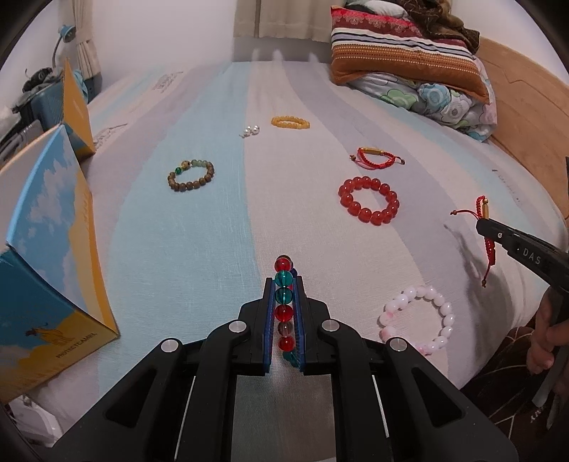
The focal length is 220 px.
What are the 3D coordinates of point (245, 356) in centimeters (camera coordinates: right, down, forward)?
(-1.3, 4.1, 6.4)

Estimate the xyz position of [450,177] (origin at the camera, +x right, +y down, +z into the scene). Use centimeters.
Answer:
(31.1, -10.4, 30.8)

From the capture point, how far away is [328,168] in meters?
0.271

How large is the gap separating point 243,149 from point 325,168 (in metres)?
0.120

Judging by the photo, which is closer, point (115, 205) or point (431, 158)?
point (115, 205)

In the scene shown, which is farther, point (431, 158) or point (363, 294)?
point (431, 158)

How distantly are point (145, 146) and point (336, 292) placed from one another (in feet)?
1.209

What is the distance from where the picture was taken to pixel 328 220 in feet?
0.695

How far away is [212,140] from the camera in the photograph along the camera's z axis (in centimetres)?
31.3

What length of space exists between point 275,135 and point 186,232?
0.747ft

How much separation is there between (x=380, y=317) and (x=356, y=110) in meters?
0.549

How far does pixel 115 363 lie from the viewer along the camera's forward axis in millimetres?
108

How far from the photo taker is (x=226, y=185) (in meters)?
0.234

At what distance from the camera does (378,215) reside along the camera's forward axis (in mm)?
214

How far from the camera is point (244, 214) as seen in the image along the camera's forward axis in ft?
0.683

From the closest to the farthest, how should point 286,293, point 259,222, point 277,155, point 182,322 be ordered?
point 286,293 → point 182,322 → point 259,222 → point 277,155

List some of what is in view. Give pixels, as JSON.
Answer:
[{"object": "red cord bracelet", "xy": [490, 252]}, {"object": "pink bead bracelet", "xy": [416, 320]}, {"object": "blue-yellow box", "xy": [46, 256]}, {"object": "multicoloured glass bead bracelet", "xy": [283, 305]}, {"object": "brown bead bracelet", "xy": [192, 176]}, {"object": "red bead bracelet", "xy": [368, 204]}]

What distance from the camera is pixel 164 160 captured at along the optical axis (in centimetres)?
26.9
